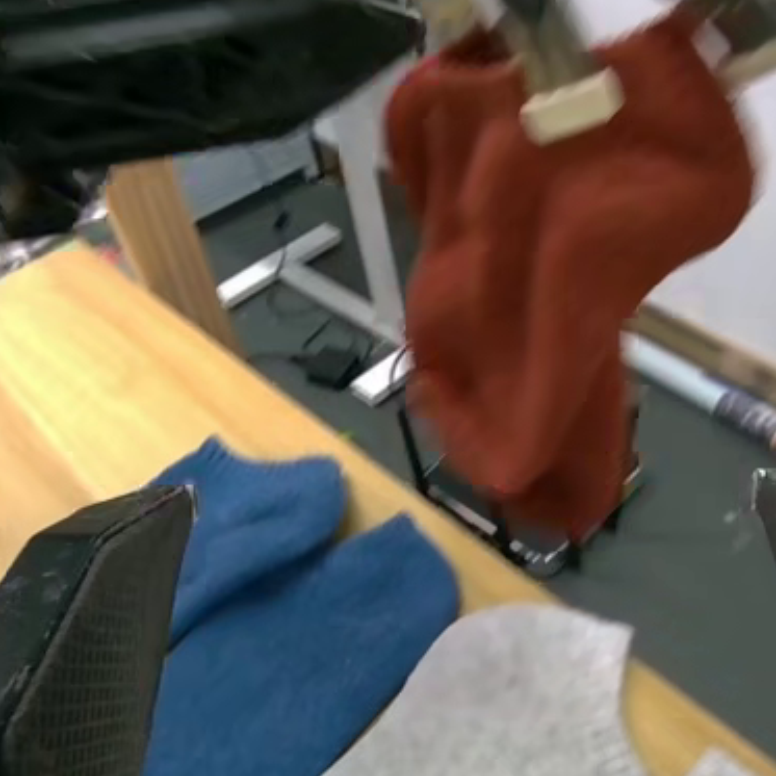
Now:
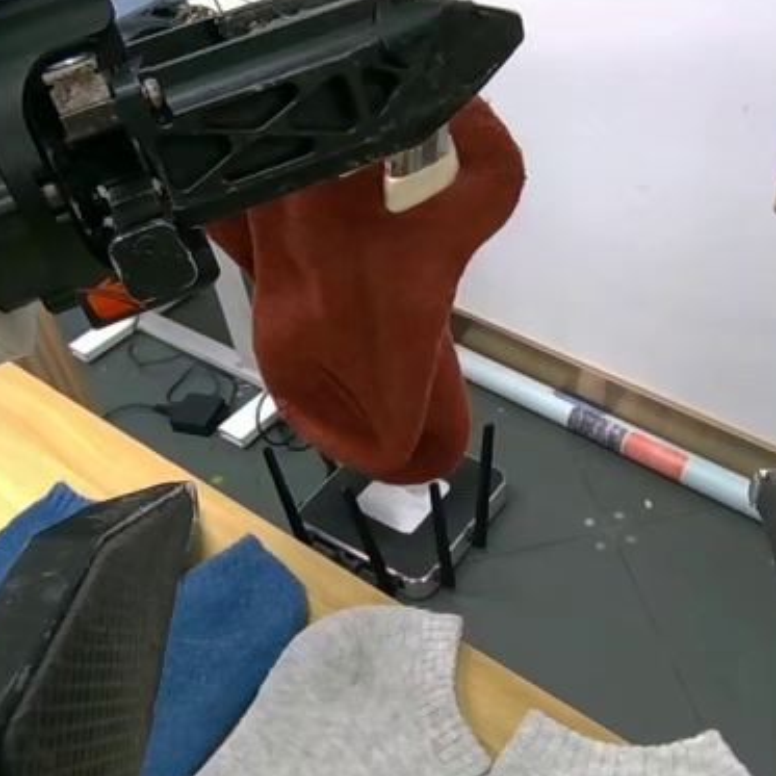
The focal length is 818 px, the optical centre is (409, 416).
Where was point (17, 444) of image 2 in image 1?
[172, 392]
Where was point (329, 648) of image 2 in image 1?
[484, 644]
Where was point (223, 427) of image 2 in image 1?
[355, 384]
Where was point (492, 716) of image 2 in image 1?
[660, 746]
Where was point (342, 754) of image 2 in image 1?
[493, 764]
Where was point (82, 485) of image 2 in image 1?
[231, 443]
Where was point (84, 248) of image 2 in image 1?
moved
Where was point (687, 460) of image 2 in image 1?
out of view
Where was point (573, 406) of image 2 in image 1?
[722, 393]
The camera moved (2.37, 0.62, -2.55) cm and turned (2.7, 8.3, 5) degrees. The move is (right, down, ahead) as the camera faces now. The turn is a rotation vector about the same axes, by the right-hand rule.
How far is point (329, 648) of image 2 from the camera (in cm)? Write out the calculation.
In image 1: (484, 644)
Lens distortion: small
With the camera's turn undone = (484, 644) rotated by (-2.7, -8.3, -5) degrees = (387, 683)
Shift in x = 387 − 329 = 58 px
Pixels from centre = 387 − 409 = -22 px
Depth = (focal length × move right − pixels from centre × move ahead) ÷ shift = (818 × 2.37 − (-22) × (-2.55)) ÷ 58 = (1938.66 − 56.1) ÷ 58 = 1882.56 ÷ 58 = 32.5 cm
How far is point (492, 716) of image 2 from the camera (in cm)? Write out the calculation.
In image 1: (660, 746)
Lens distortion: small
With the camera's turn undone = (660, 746) rotated by (-2.7, -8.3, -5) degrees = (567, 761)
Shift in x = 567 − 492 = 75 px
Pixels from centre = 567 − 409 = 158 px
Depth = (focal length × move right − pixels from centre × move ahead) ÷ shift = (818 × 2.37 − 158 × (-2.55)) ÷ 75 = (1938.66 − (-402.9)) ÷ 75 = 2341.56 ÷ 75 = 31.2 cm
